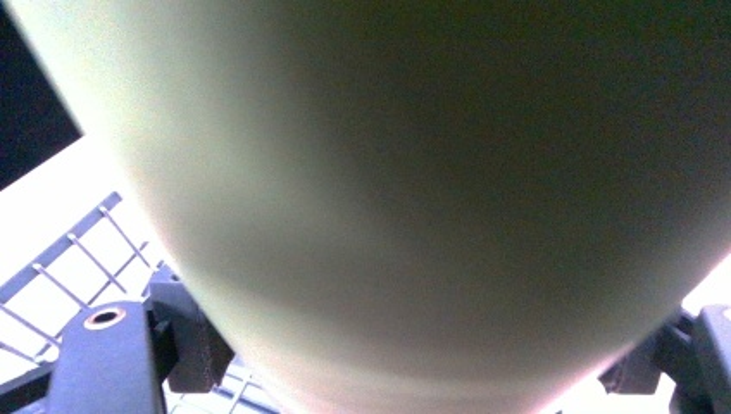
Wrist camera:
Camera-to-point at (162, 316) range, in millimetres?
76 millimeters

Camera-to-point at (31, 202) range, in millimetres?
381 millimeters

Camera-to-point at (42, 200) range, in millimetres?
381 millimeters

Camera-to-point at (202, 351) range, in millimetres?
79 millimeters

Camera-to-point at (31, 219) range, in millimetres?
361 millimeters

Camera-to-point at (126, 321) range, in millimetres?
68 millimeters

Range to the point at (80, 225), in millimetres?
185 millimeters

